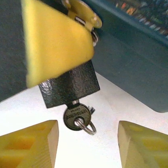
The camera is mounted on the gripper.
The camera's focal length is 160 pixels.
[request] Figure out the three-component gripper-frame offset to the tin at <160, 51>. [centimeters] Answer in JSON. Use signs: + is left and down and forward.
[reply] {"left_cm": -2.9, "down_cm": -5.0, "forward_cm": -0.6}
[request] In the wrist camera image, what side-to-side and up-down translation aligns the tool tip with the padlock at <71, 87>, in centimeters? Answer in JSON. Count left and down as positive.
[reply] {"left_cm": 1.0, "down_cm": -2.6}
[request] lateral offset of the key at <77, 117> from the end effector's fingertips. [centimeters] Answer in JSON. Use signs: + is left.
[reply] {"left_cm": 0.7}
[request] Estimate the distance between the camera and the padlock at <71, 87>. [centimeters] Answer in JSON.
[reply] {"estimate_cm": 8.5}
